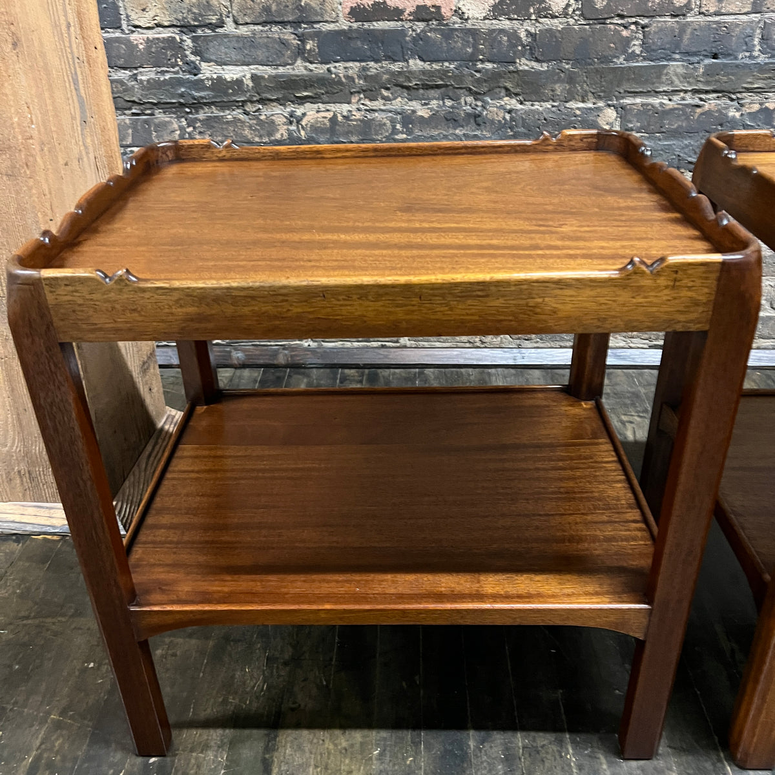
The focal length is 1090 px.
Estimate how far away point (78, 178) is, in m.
1.494
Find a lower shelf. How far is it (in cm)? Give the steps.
Pixel: (392, 512)
Endpoints: (144, 516), (640, 512)
Apparent span = sqrt((640 - 144)^2 + (516 - 512)^2) = 496 px
Physical span ≈ 59.8 cm
Depth = focal length * physical span / apparent span = 1090 * 59.8 / 496 = 131.4 cm
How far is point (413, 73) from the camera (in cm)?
184.6
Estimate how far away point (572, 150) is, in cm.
143.1
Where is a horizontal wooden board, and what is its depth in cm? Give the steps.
Pixel: (387, 307)
Endpoints: (51, 311), (712, 298)
Apparent span = sqrt((712 - 51)^2 + (311 - 298)^2) = 661 px
Physical span ≈ 62.2 cm
Depth = focal length * physical span / apparent span = 1090 * 62.2 / 661 = 102.6 cm
